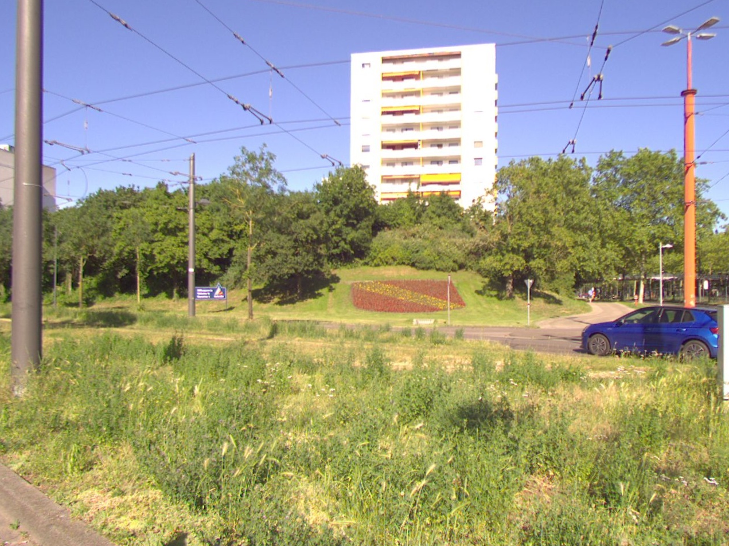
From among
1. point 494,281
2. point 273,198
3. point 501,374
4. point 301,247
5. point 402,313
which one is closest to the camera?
point 501,374

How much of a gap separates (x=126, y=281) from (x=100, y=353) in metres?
61.1

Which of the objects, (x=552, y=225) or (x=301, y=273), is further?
(x=552, y=225)

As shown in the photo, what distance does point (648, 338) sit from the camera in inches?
579

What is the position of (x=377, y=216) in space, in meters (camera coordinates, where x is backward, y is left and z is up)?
(-57.45, -1.32, 5.52)

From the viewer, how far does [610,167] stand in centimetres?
7371

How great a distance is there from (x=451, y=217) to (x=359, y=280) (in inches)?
681

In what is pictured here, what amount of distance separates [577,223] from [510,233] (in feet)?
97.8

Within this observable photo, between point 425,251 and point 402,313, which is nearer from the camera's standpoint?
point 402,313

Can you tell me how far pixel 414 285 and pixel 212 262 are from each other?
23363 millimetres

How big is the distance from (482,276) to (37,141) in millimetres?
47318

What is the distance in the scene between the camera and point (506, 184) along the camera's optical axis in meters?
46.3

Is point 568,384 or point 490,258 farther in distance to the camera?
point 490,258

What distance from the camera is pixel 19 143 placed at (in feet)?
23.4

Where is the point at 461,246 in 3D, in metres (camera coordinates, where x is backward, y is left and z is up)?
(-54.38, -9.30, 2.51)

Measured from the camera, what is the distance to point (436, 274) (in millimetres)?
52752

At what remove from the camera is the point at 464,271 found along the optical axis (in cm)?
5380

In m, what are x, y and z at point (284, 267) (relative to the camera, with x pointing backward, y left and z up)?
(-43.35, 6.01, 0.42)

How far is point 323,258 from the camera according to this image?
47.6 m

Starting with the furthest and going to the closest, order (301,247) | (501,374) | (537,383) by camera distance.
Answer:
(301,247)
(501,374)
(537,383)

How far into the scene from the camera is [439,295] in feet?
155

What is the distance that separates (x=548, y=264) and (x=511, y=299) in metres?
4.15

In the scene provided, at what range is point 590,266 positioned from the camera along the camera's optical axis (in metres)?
65.8
